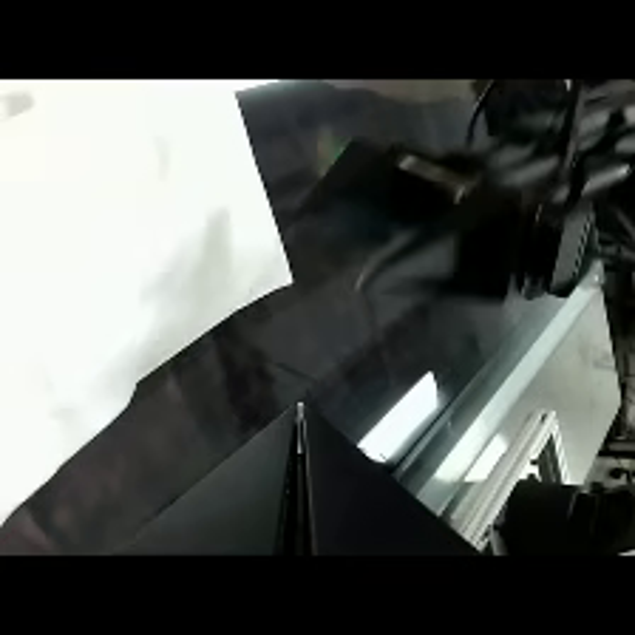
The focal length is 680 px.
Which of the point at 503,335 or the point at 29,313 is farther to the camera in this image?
the point at 503,335

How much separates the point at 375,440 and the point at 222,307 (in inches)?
8.95

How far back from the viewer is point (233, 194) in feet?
1.596

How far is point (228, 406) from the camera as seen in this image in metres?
0.483

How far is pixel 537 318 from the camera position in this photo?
0.926 meters

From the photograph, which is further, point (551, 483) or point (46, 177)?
point (551, 483)

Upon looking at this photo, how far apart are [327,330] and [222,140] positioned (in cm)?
18.1

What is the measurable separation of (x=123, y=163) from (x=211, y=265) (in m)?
0.093

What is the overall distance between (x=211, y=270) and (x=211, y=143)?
8.8 centimetres

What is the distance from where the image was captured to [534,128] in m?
0.907

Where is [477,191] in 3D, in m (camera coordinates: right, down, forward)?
(0.212, -0.160, 0.795)

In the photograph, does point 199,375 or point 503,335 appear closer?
point 199,375

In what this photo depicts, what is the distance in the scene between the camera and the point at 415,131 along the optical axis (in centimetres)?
68.6

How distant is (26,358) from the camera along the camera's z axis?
365 mm

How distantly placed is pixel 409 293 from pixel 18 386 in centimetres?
41.5

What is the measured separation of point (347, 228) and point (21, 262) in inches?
11.99

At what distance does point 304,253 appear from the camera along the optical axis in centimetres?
55.1

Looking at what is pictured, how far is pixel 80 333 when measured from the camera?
0.391m

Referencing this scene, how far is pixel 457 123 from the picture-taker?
75.8cm

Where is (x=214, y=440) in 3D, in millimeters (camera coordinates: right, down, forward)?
(-57, 78, 472)

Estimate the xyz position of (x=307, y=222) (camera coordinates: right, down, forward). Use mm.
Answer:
(9, -86, 554)
